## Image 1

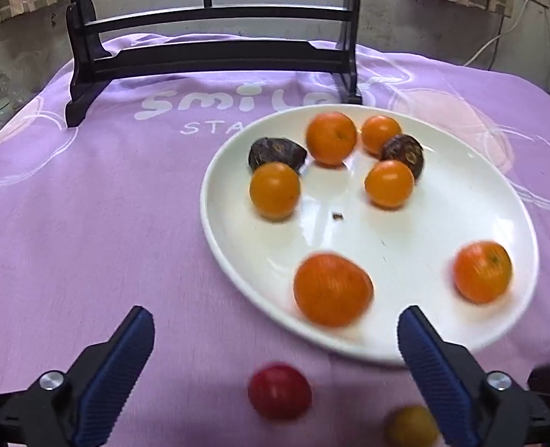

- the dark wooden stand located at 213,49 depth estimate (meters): 0.38
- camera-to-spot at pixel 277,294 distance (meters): 0.20
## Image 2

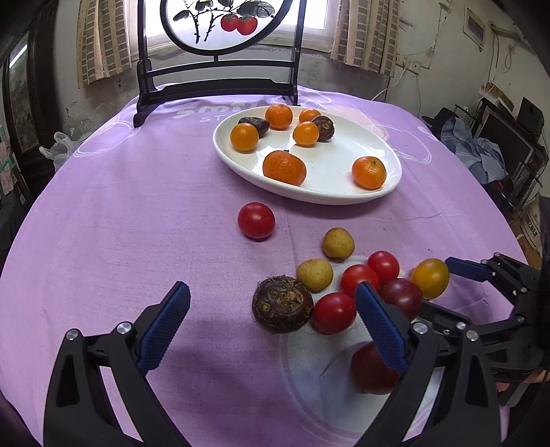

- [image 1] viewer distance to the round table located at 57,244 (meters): 0.23
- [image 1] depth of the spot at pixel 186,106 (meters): 0.36
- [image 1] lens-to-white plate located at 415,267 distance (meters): 0.22
